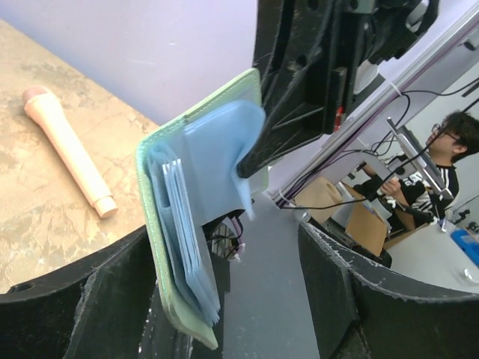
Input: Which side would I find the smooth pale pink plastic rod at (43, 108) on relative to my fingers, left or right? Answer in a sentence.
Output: Relative to the end effector, the smooth pale pink plastic rod at (43, 108) falls on the left.
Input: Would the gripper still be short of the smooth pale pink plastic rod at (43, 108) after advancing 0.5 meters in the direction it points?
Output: Nope
